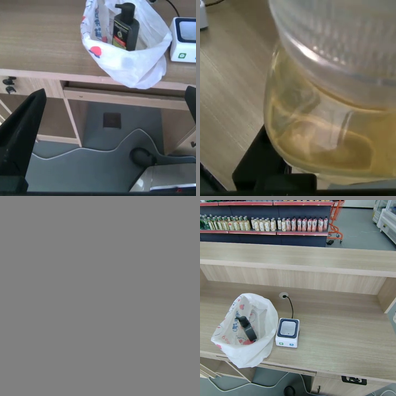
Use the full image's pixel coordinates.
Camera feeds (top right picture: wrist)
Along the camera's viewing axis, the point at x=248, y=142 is 385 mm out.
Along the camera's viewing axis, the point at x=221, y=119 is 386 mm out.
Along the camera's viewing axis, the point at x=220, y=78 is 417 mm out.
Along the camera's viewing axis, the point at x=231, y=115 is 395 mm out.
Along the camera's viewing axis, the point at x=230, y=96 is 409 mm out.
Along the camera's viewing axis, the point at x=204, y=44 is 433 mm out.
